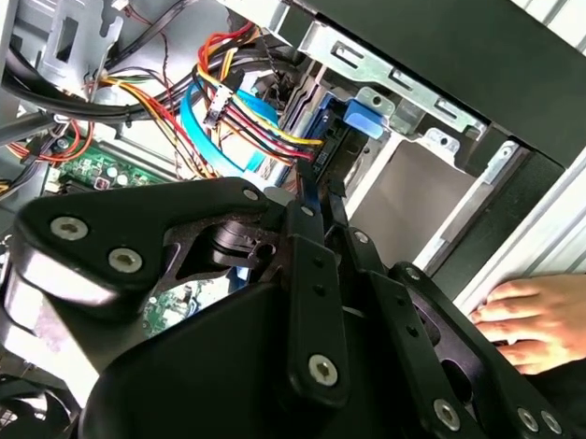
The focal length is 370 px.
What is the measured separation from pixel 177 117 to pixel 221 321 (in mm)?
195

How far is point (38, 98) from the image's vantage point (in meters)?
0.200

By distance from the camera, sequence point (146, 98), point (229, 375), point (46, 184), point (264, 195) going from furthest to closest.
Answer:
point (46, 184) → point (146, 98) → point (264, 195) → point (229, 375)

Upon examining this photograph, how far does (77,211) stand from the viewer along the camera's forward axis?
0.073 m

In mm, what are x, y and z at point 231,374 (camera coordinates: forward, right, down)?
(64, -11, 27)

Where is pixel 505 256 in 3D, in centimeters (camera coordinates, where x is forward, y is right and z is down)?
(38.9, 22.4, 3.9)

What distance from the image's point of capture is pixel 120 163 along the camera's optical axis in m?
0.309

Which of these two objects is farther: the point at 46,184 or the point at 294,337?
the point at 46,184

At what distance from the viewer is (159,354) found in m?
0.061

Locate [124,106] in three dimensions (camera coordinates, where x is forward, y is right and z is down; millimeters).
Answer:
(247, -114, -76)

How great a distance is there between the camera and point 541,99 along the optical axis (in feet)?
0.472

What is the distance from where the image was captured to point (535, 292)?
0.378 m

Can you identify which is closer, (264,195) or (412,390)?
(412,390)

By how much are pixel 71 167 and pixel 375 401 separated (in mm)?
318

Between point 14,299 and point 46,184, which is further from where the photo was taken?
point 46,184

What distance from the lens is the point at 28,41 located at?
26.8 centimetres

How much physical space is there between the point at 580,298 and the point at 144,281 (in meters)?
0.455

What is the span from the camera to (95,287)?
63mm

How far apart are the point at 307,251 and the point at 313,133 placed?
8.9 centimetres

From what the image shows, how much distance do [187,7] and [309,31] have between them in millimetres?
183

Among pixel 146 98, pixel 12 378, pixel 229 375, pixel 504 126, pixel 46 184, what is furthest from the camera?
pixel 12 378

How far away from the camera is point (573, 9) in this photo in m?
0.293
